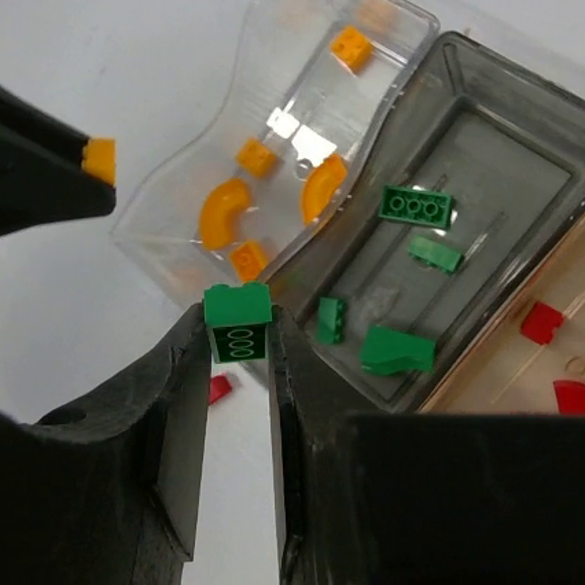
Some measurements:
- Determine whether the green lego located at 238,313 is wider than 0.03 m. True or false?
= false
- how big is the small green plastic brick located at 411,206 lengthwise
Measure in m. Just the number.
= 0.033
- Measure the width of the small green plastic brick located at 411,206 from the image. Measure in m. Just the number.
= 0.016
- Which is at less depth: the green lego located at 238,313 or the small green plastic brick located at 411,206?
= green lego
